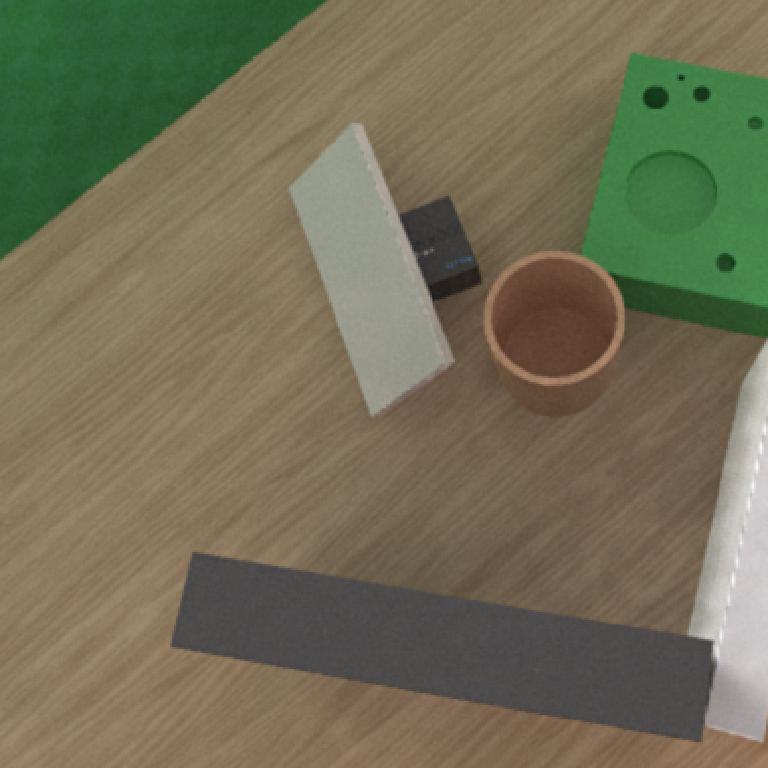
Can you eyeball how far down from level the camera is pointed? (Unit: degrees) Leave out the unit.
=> 72
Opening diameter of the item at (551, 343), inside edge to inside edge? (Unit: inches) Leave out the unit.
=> 2.6
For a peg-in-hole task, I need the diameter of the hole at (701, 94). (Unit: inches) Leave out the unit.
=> 0.4
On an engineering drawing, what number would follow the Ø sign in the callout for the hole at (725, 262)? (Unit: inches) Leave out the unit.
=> 0.4
